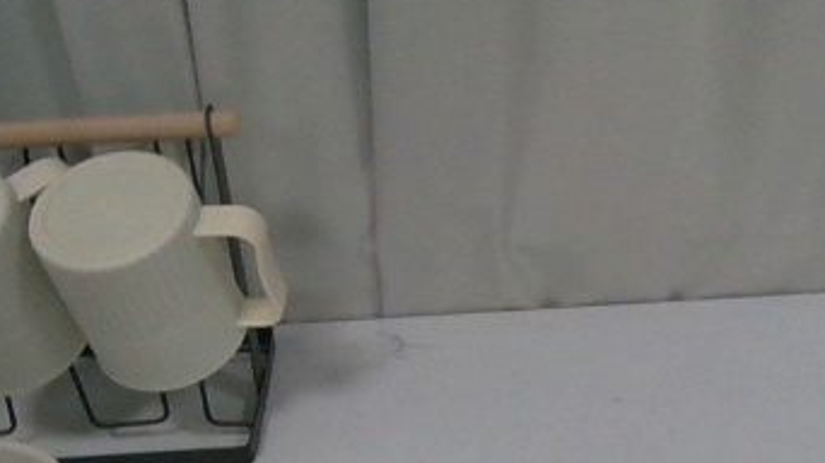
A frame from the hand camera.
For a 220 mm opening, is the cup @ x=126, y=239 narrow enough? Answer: Yes
